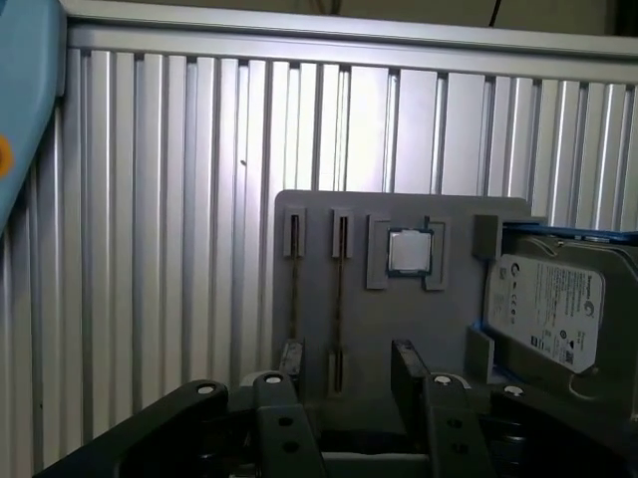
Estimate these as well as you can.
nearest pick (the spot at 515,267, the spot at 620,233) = the spot at 620,233
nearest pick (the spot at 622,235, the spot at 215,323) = the spot at 622,235
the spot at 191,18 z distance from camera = 29 centimetres
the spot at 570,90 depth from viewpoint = 32 centimetres
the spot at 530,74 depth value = 32 centimetres
